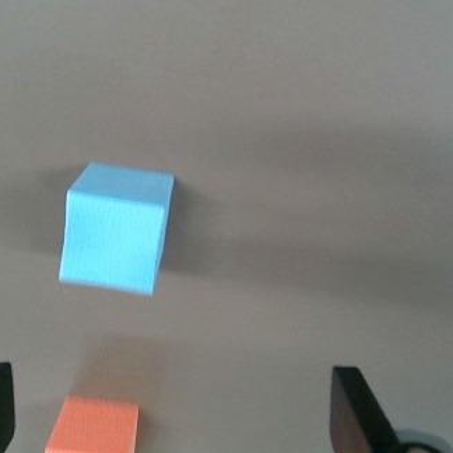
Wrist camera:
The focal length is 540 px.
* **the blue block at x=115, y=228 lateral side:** left
